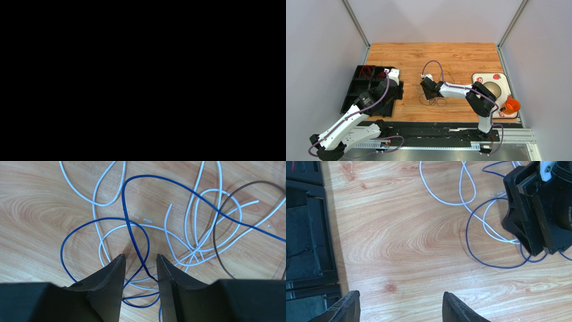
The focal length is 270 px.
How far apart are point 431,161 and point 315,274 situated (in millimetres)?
219

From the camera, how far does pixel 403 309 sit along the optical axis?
35.1 centimetres

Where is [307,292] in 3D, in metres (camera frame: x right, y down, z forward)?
(-0.132, 0.055, 0.276)

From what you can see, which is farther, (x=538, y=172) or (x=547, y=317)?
(x=547, y=317)

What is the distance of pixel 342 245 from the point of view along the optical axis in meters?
0.35

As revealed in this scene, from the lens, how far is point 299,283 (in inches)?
10.65

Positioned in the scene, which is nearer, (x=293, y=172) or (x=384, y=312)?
(x=293, y=172)

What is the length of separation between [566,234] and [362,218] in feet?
0.79

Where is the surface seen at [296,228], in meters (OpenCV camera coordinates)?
(-0.176, -0.017, 0.345)

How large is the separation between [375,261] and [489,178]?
19.4 cm

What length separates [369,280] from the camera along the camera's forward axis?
35.0cm

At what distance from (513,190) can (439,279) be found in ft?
0.49

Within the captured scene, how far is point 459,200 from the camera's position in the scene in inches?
14.96

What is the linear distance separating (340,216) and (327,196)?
0.110 feet

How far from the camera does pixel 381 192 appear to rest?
36.8cm

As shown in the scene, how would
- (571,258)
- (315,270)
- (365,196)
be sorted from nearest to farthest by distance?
(315,270) → (365,196) → (571,258)

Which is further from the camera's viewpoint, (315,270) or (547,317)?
(547,317)

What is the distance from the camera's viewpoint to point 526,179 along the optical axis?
0.26 meters

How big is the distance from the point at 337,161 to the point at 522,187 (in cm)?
24.3

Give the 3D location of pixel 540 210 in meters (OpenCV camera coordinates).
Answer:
(0.103, -0.028, 0.265)

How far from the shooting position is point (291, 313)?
1.083 feet

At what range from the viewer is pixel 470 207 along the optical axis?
380 millimetres

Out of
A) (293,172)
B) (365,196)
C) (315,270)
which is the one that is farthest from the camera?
(365,196)
